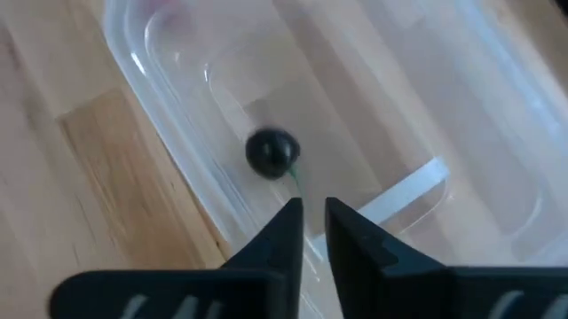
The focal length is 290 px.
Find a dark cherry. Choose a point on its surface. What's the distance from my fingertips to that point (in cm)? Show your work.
Where the fingertips would meet: pixel (316, 209), depth ≈ 10.9 cm
Dark cherry: pixel (272, 146), depth ≈ 14.4 cm
Forward = object depth − fingertip depth = 14.4 − 10.9 = 3.5 cm
Right of the fingertips ≈ -1.8 cm
Down from the fingertips ≈ -2.6 cm
Total distance = √(forward² + right² + down²) = √(3.5² + (-1.8)² + (-2.6)²) = 4.7 cm
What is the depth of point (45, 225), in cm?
15.1
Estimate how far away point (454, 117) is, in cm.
16.3
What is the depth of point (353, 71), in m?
0.165
